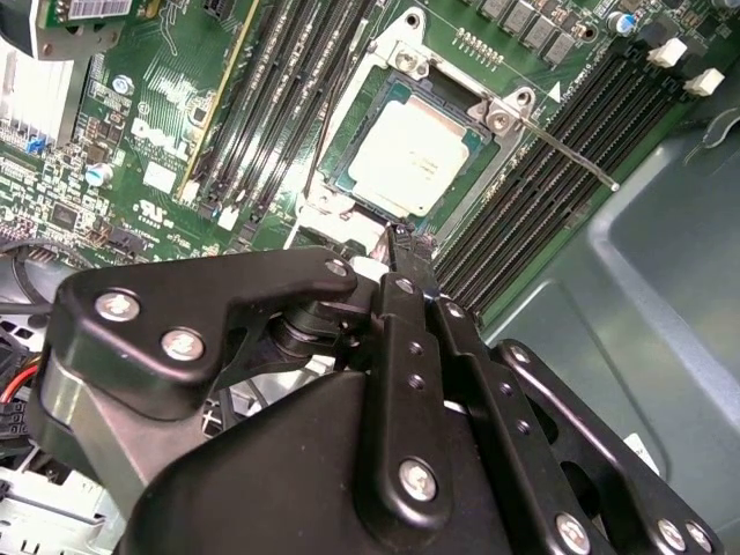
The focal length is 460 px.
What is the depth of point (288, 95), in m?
0.191
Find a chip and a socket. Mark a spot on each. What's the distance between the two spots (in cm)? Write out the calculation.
Chip: pixel (409, 156), depth ~ 19.8 cm
Socket: pixel (372, 115), depth ~ 19.3 cm
Gap in the image plane ~ 2.3 cm
Depth gap = 19.8 - 19.3 = 0.5 cm
Total distance = sqrt(gap in the image plane**2 + depth gap**2) = sqrt(2.3**2 + 0.5**2) = 2.4 cm
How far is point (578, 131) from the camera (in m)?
0.194
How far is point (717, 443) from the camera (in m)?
0.127
